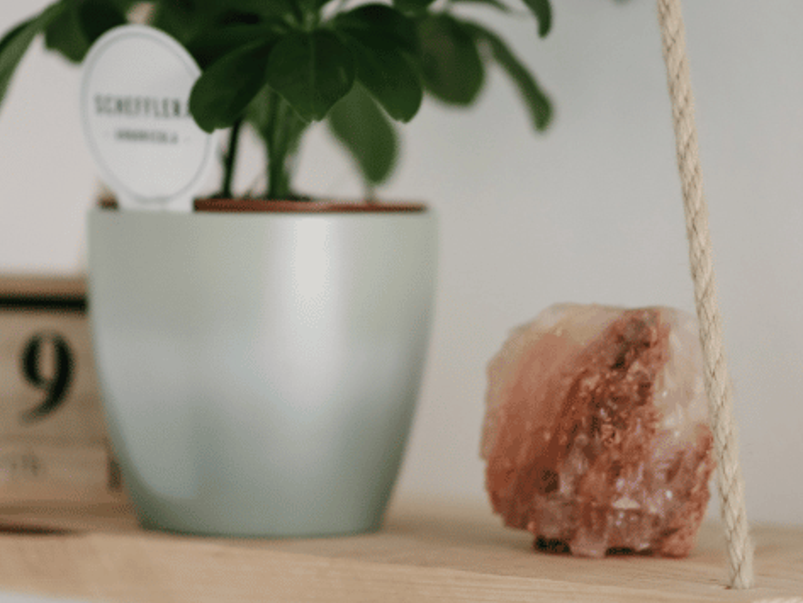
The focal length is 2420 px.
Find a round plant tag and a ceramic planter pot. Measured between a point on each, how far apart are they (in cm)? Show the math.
Round plant tag: pixel (143, 119), depth ≈ 94.6 cm
Ceramic planter pot: pixel (260, 362), depth ≈ 91.4 cm
Gap in the image plane ≈ 10.4 cm
Depth gap = 94.6 - 91.4 = 3.2 cm
Straight-line distance = √(gap in the image plane² + depth gap²) = √(10.4² + 3.2²) = 10.9 cm
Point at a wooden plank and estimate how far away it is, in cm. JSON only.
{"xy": [457, 576], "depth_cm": 83.2}
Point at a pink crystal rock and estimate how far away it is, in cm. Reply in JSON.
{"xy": [601, 430], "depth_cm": 87.2}
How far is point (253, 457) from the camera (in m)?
0.919
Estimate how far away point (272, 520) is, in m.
0.923
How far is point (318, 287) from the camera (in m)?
0.918
